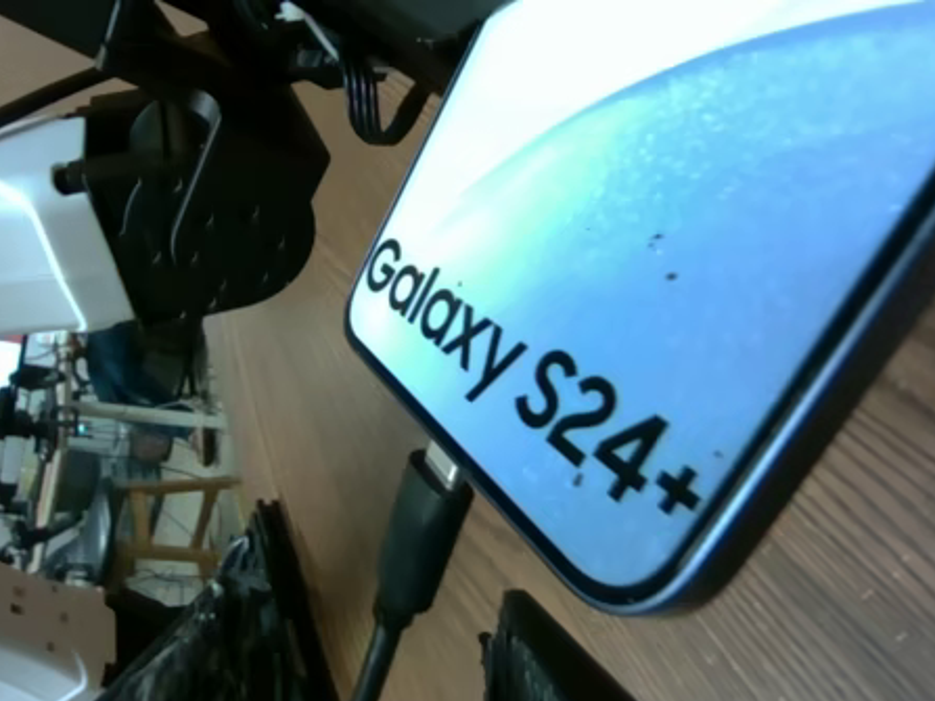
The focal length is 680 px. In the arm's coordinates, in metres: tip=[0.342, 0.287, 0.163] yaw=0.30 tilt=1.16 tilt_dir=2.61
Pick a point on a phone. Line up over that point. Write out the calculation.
Phone: pixel (712, 176)
Where the gripper would land: (923, 612)
Error right in the image ≈ 0.054 m (measured in the arm's xy plane; from this camera angle, the point appears left of the landing spot)
Error up in the image ≈ 0.043 m
Image right, in the arm's axes = (cos(yaw), sin(yaw)) = (cos(0.30), sin(0.30)) = (0.955, 0.296)
Image up, in the arm's axes = (-sin(yaw), cos(yaw)) = (-0.296, 0.955)
Move = error right * image right + error up * image up = 0.054 * (0.955, 0.296) + 0.043 * (-0.296, 0.955) = (0.039, 0.057) m
New position = tip + move = (0.342, 0.287) + (0.039, 0.057) = (0.381, 0.344) m
Distance to move = sqrt(0.039^2 + 0.057^2) = 0.069 m
Lined up before moving (within 0.02 m)? 0.069 >= 0.02, so no
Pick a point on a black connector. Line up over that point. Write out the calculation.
Black connector: pixel (434, 501)
Where the gripper would land: (923, 612)
Error right in the image ≈ 0.011 m (measured in the arm's xy plane; from this camera angle, the point appears left of the landing spot)
Error up in the image ≈ 0.016 m
Image right, in the arm's axes = (cos(yaw), sin(yaw)) = (cos(0.30), sin(0.30)) = (0.955, 0.296)
Image up, in the arm's axes = (-sin(yaw), cos(yaw)) = (-0.296, 0.955)
Move = error right * image right + error up * image up = 0.011 * (0.955, 0.296) + 0.016 * (-0.296, 0.955) = (0.006, 0.019) m
New position = tip + move = (0.342, 0.287) + (0.006, 0.019) = (0.348, 0.306) m
Distance to move = sqrt(0.006^2 + 0.019^2) = 0.01992 m
Lined up before moving (within 0.02 m)? 0.01992 < 0.02, so yes
